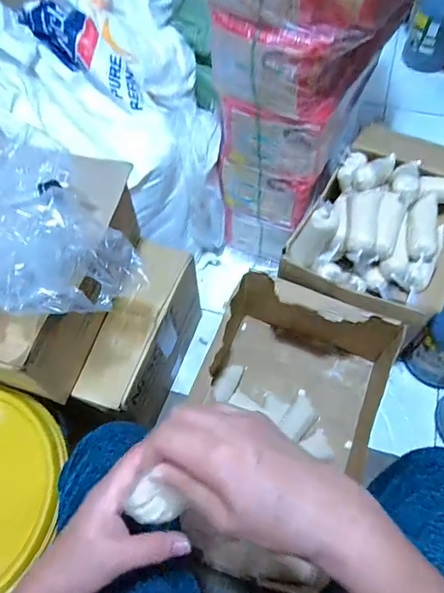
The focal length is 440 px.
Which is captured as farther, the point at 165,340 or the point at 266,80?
the point at 165,340

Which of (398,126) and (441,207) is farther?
(398,126)

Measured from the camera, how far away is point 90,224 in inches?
23.74

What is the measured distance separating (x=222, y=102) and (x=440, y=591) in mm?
741

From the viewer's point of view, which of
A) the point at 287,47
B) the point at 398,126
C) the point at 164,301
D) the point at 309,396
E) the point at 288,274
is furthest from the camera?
the point at 398,126

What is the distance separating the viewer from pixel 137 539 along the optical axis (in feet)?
1.15

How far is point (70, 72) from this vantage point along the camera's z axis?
855mm

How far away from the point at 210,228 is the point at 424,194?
0.44 meters

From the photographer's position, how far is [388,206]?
0.78m

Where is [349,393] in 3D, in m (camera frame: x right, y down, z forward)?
(0.265, 0.200, 0.916)

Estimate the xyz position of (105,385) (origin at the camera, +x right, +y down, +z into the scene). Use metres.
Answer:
(-0.180, 0.138, 0.684)

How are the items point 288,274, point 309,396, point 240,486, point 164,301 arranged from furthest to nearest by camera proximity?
point 309,396
point 288,274
point 164,301
point 240,486

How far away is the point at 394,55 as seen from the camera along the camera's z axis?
1398 mm

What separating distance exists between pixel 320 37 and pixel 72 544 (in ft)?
2.23

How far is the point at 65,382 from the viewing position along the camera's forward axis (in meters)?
0.65

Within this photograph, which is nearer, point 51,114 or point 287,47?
point 287,47

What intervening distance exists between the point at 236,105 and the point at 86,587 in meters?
0.71

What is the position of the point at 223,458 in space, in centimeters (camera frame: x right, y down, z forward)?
(0.1, 8.9, 24.3)

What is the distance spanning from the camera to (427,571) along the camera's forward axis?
260mm

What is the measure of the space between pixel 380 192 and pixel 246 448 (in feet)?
2.16

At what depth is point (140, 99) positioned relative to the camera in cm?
87.4

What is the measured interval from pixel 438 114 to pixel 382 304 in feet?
2.67

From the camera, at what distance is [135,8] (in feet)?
3.31
